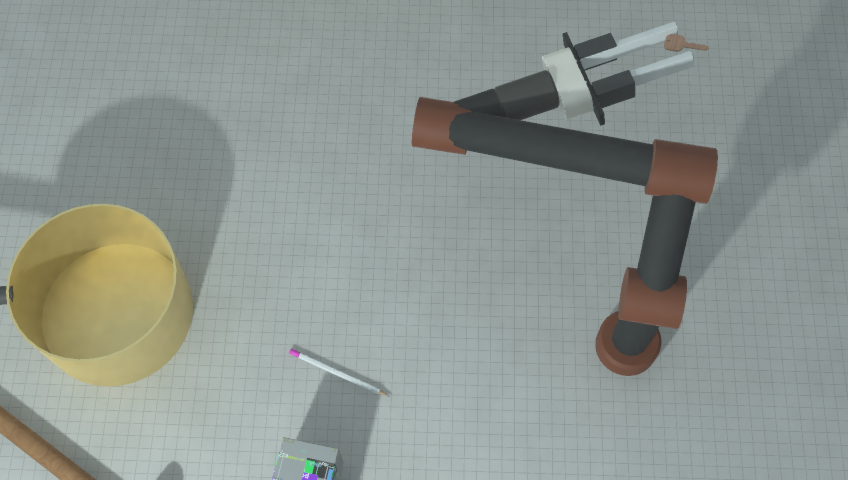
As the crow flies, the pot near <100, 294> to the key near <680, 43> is 0.79 m.
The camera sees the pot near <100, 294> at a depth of 1.40 m.
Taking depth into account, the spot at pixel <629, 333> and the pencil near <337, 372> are 0.36 m apart.
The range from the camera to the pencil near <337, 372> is 1.36 m.
